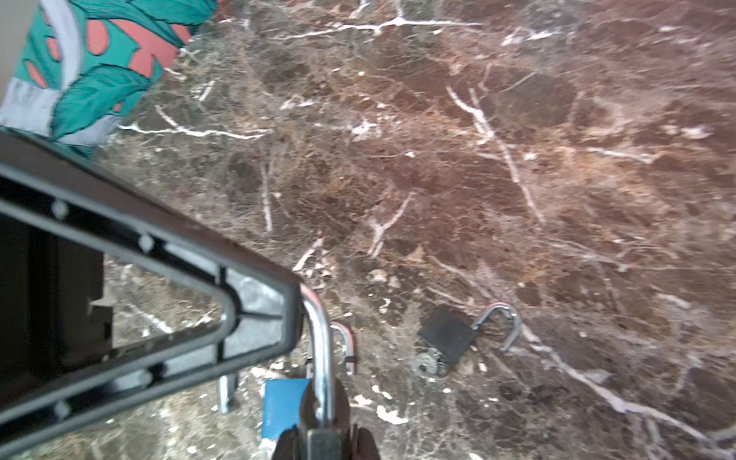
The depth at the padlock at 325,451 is 68 mm.
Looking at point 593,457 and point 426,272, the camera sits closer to point 593,457.
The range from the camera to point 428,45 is 412 mm.
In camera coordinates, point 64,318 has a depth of 74 mm.
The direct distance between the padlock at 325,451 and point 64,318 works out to 71 mm.
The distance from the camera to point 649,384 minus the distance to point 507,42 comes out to -162 mm.
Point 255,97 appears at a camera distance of 443 mm.
